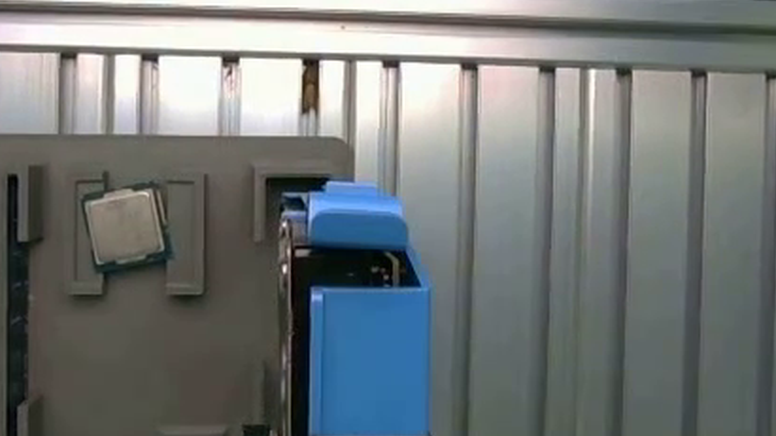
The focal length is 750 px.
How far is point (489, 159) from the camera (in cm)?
37.8
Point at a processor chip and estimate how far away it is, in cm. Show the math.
Location: (125, 219)
Endpoints: (89, 233), (165, 220)
Span in the image = √((165 - 89)² + (233 - 220)²) = 77 px
Real span ≈ 3.6 cm
Distance from the camera = focal length × real span / span in the image = 750 × 3.6 / 77 = 35.1 cm
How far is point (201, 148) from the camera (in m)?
0.365
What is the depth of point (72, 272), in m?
0.353
